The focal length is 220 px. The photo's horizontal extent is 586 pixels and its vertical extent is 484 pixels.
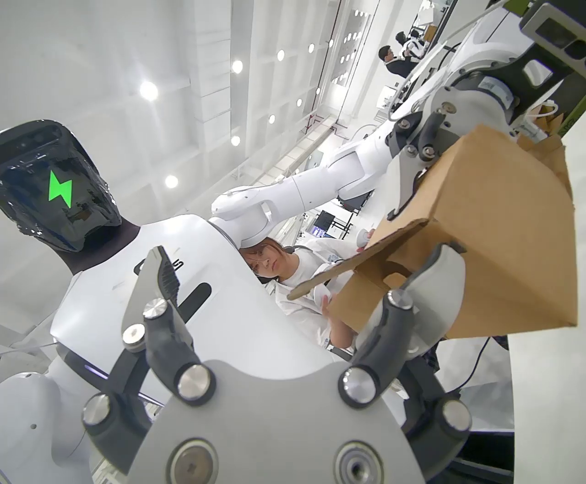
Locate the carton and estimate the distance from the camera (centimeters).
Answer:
(503, 238), 9.5 centimeters

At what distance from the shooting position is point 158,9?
109.04 inches

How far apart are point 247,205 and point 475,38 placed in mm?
417

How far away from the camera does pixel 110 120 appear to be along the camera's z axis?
3080 millimetres

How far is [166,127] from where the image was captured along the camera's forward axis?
12.427ft

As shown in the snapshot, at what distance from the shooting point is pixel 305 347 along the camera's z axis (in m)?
0.370

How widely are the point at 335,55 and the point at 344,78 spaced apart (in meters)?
0.628

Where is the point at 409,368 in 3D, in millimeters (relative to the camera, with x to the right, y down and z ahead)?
(44, 48, 76)

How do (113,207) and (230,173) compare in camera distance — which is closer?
(113,207)

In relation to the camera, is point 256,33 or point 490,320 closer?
point 490,320

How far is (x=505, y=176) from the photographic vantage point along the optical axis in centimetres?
11.1

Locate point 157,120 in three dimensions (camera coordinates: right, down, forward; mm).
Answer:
(-2262, -1981, 3613)

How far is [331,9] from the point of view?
5.038 metres

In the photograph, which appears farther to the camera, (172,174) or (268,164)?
(268,164)

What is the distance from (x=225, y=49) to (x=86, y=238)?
4851 millimetres

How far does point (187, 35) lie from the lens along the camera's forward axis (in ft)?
10.622

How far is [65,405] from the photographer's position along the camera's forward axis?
25.7 cm

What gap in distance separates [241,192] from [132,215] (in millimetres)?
4661
